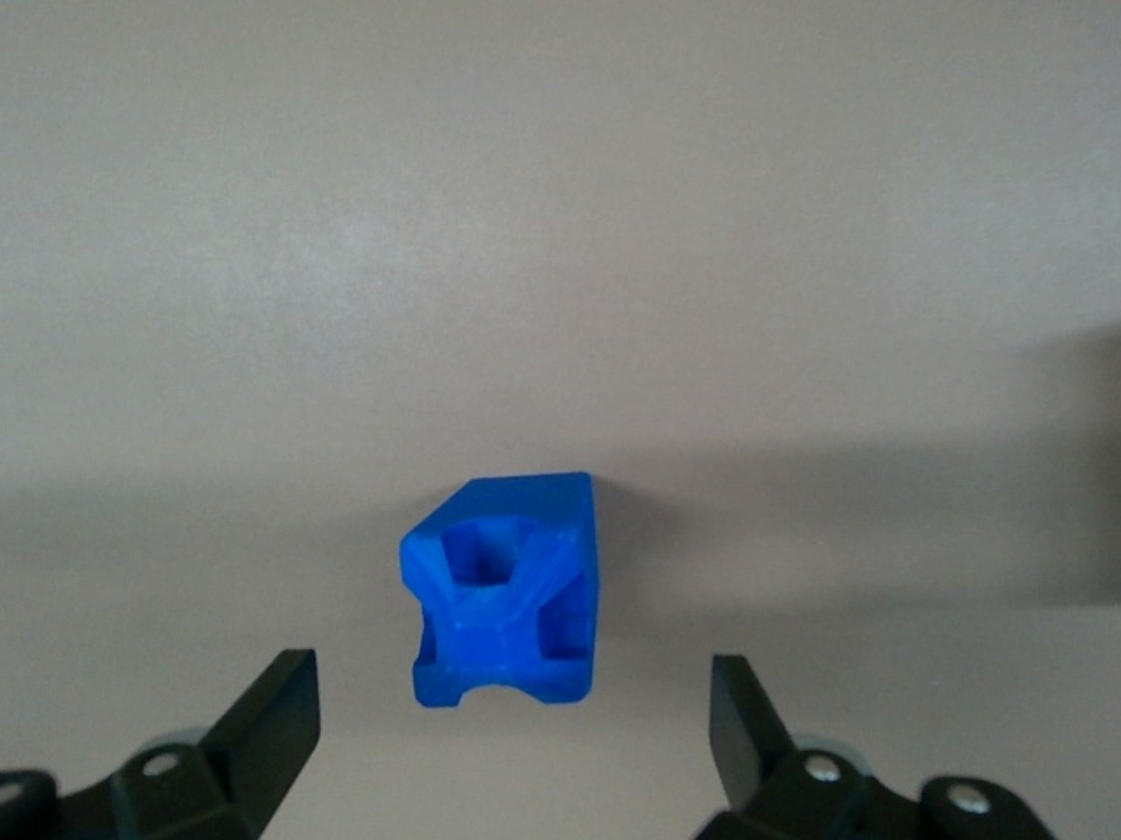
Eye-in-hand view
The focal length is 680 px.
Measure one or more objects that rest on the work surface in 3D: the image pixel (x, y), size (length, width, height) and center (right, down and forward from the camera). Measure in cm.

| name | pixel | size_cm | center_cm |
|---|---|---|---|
| blue plastic block | [503, 576] | [4.7, 4.5, 9.1] | [-1.3, 4.4, 20.1] |

